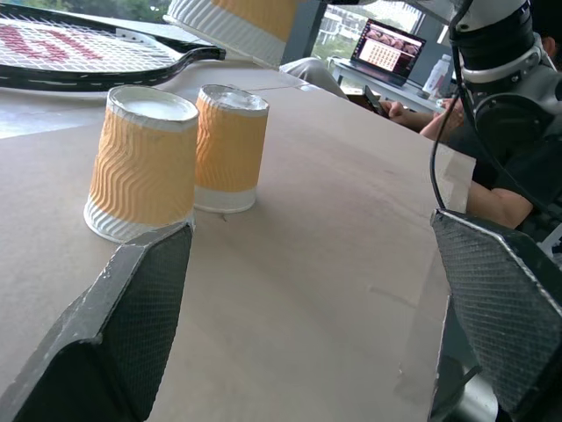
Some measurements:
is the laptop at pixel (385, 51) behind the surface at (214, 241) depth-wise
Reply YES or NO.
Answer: YES
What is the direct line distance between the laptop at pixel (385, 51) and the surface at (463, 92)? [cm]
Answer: 141.1
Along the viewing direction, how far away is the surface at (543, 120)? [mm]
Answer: 299
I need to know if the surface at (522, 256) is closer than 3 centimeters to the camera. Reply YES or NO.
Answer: NO
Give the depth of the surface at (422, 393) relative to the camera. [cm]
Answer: 19.8
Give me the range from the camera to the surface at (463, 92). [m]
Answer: 0.329
